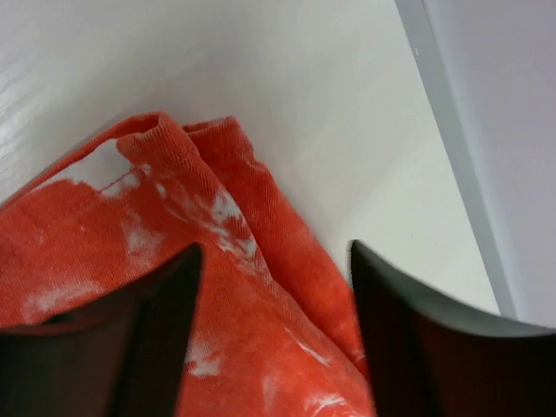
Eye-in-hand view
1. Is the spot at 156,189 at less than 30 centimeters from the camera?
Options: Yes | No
Yes
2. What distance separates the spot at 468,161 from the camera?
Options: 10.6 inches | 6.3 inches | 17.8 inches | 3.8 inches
10.6 inches
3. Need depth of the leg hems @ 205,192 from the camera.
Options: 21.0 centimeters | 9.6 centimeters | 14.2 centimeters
14.2 centimeters
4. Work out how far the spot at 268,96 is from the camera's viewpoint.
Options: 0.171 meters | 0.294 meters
0.171 meters
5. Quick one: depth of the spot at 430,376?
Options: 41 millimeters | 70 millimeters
70 millimeters
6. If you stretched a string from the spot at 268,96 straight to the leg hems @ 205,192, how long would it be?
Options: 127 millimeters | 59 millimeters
59 millimeters
